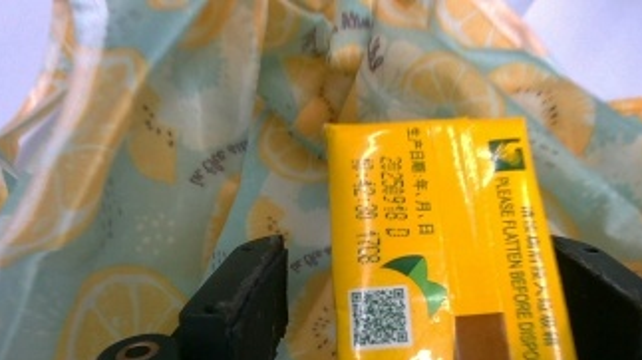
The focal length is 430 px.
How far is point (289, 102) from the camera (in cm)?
17.0
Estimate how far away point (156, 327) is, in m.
0.12
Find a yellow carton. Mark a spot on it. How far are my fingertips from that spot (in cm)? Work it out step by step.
Where the fingertips would meet: pixel (412, 267), depth ≈ 11.4 cm
Yellow carton: pixel (458, 299), depth ≈ 8.2 cm
Forward = object depth - fingertip depth = 8.2 - 11.4 = -3.2 cm
Right of the fingertips ≈ 0.6 cm
Down from the fingertips ≈ 0.4 cm
Straight-line distance = √(forward² + right² + down²) = √((-3.2)² + 0.6² + 0.4²) = 3.3 cm
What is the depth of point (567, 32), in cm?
22.3
